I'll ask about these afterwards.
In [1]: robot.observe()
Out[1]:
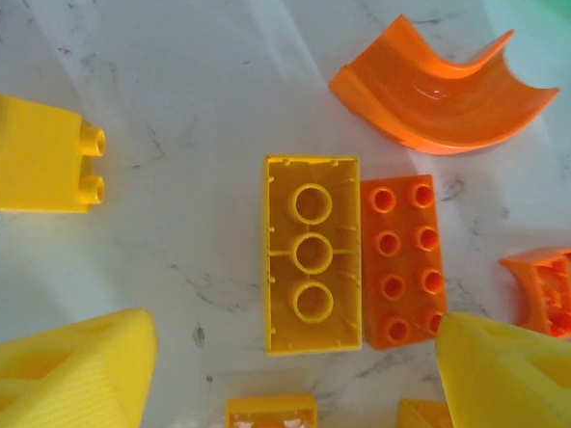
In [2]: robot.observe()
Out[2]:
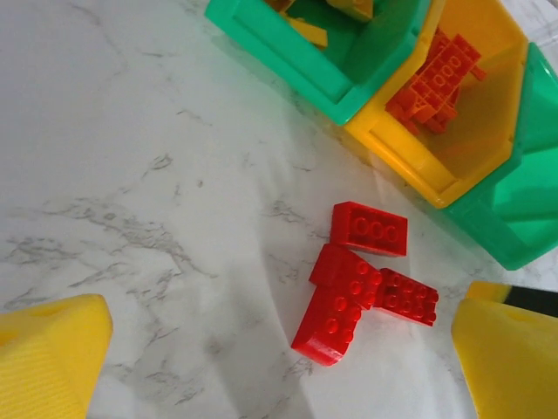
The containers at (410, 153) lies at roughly 27 centimetres from the camera.
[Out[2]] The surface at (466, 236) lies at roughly 36 centimetres from the camera.
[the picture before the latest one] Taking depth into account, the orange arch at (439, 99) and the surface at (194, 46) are 9 centimetres apart.
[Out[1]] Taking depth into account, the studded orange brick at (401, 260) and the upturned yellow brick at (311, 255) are 4 centimetres apart.
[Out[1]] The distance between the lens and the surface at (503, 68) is 15 centimetres.
